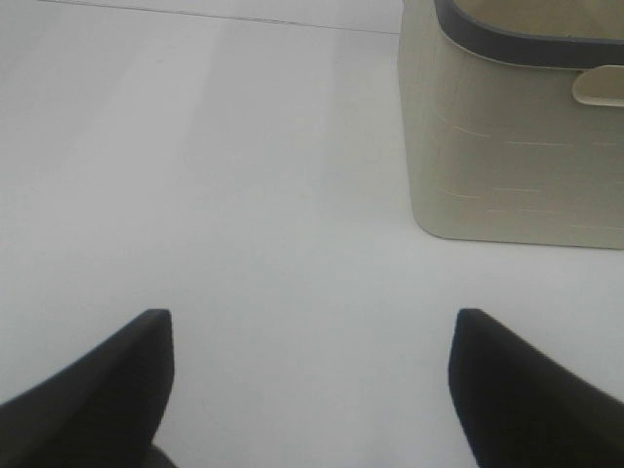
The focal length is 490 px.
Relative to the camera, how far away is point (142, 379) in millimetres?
100

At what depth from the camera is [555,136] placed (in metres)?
0.34

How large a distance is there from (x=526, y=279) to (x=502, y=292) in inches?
1.04

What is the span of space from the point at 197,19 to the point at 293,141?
0.978 ft

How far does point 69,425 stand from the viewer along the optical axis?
0.07 metres

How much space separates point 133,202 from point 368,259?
0.23m

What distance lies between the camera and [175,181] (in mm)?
492

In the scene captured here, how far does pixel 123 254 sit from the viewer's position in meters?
0.43

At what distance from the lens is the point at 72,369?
0.09 m

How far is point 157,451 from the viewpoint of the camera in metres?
0.33

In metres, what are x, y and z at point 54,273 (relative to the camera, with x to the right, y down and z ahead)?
(-0.220, 0.048, 0.419)

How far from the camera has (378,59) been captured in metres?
0.64

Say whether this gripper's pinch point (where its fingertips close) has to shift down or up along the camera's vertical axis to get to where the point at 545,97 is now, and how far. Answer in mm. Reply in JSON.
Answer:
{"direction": "up", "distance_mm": 108}

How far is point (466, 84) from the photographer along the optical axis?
1.062 ft

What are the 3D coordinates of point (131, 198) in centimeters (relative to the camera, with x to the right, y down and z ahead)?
(-17.6, -1.8, 47.5)

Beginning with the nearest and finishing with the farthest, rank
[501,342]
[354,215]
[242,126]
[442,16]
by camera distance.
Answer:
1. [501,342]
2. [442,16]
3. [354,215]
4. [242,126]

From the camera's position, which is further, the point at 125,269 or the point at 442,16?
the point at 125,269

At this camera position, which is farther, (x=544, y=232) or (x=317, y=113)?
(x=317, y=113)

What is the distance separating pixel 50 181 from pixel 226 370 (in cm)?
27.6

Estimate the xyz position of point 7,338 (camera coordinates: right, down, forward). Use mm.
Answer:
(-235, 94, 380)

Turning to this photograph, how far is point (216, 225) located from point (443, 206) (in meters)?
0.20

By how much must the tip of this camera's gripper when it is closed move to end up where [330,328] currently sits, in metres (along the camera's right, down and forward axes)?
(0.014, 0.057, 0.268)

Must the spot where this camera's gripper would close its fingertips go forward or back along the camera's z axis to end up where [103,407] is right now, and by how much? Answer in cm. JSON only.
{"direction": "back", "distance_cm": 3.7}

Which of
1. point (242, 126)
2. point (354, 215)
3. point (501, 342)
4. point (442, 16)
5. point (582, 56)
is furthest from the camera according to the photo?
point (242, 126)

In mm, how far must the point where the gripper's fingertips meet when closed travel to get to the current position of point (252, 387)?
257

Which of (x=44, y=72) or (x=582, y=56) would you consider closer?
(x=582, y=56)

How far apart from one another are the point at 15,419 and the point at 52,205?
0.45 metres
